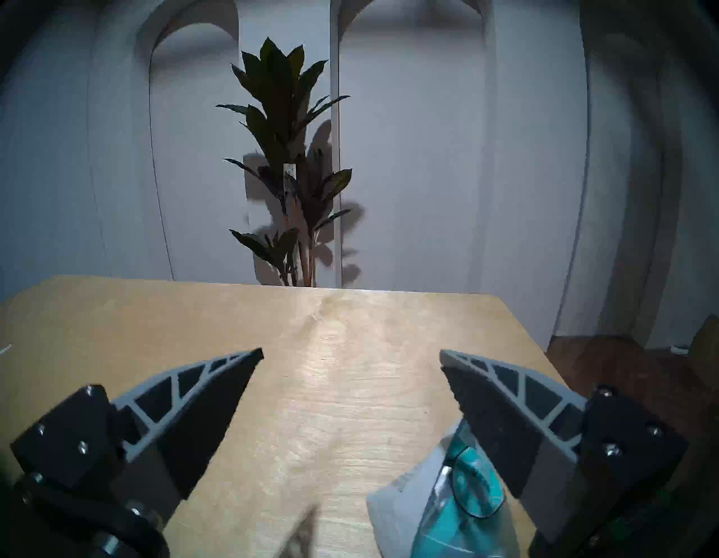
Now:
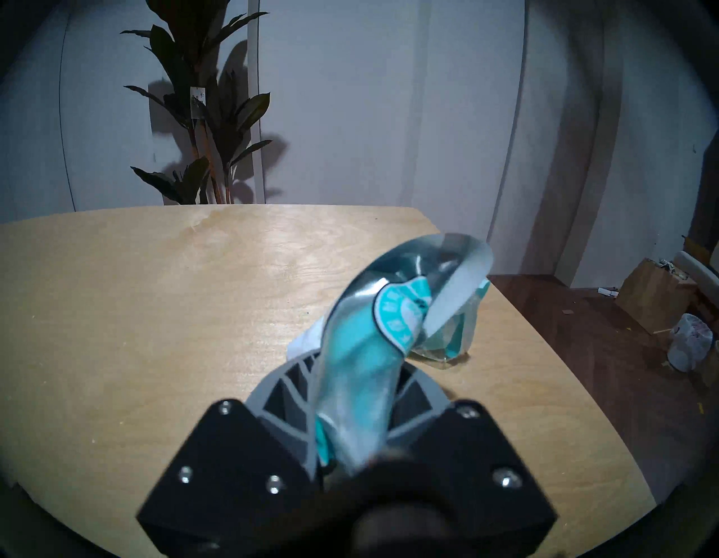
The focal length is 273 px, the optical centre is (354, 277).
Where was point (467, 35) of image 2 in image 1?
[533, 102]
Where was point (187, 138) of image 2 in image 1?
[279, 207]
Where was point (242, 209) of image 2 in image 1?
[346, 296]
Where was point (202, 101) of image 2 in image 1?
[293, 176]
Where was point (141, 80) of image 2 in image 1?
[236, 152]
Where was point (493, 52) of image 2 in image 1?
[559, 117]
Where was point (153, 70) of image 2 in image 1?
[247, 142]
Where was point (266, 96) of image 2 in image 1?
[349, 171]
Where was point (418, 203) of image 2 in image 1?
[490, 265]
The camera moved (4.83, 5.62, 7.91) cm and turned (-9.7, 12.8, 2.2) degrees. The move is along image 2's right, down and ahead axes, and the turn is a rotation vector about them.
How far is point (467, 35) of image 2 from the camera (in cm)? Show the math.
Same point in image 1: (533, 102)
Lens distortion: too large to triangulate
Depth ≈ 106.1 cm
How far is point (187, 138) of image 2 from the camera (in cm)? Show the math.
Same point in image 1: (279, 207)
Lens distortion: too large to triangulate
Depth ≈ 117.4 cm
